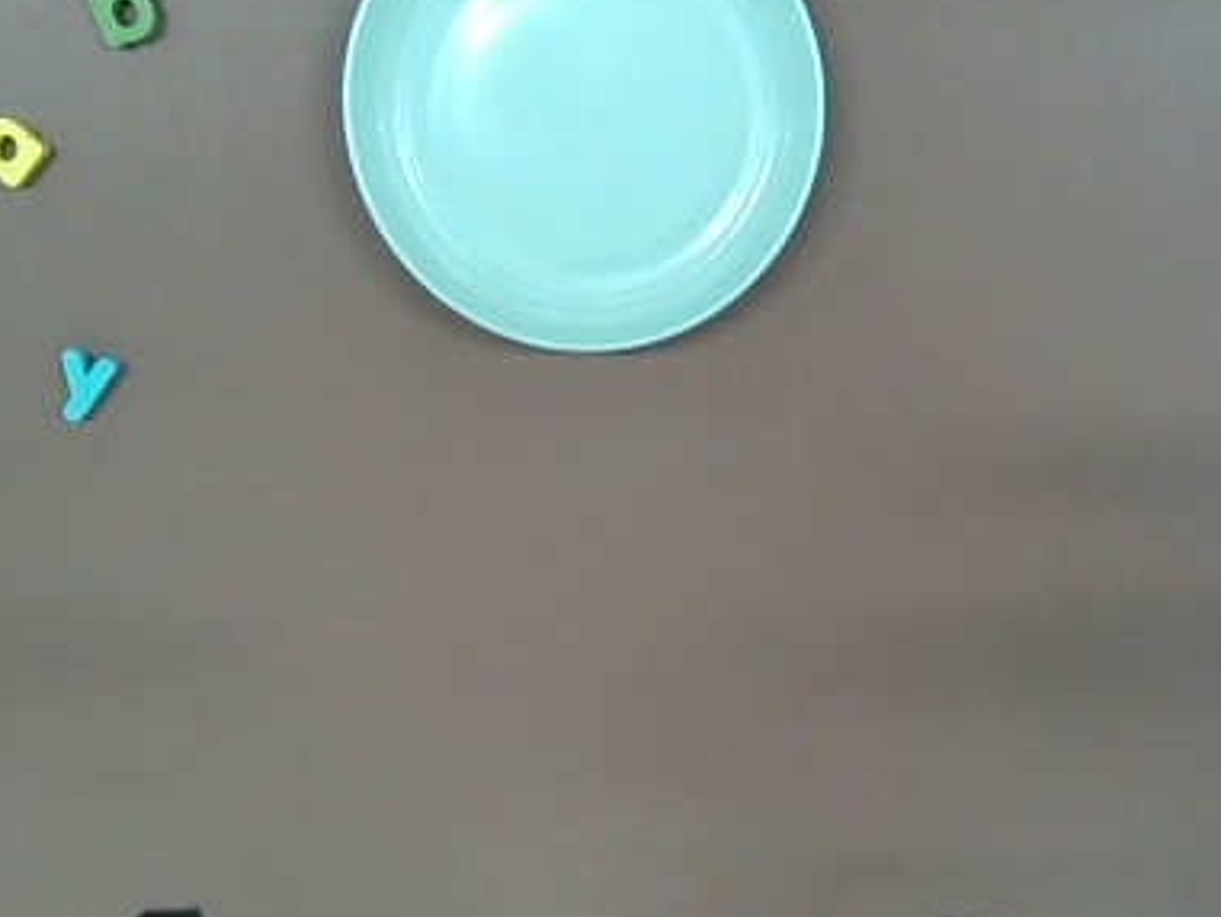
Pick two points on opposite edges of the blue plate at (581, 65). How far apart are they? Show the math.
True span ≈ 19.8 cm
Edges: (344, 102), (822, 102)
Span in the image = 822 - 344 = 478 px
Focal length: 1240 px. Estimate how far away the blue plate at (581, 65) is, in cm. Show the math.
Distance = focal length × true span / span in the image = 1240 × 19.8 / 478 = 51.4 cm
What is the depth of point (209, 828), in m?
0.627
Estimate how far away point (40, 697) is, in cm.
60.6
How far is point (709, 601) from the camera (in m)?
0.597
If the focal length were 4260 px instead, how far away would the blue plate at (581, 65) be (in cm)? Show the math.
Distance = focal length × true span / span in the image = 4260 × 19.8 / 478 = 176.5 cm
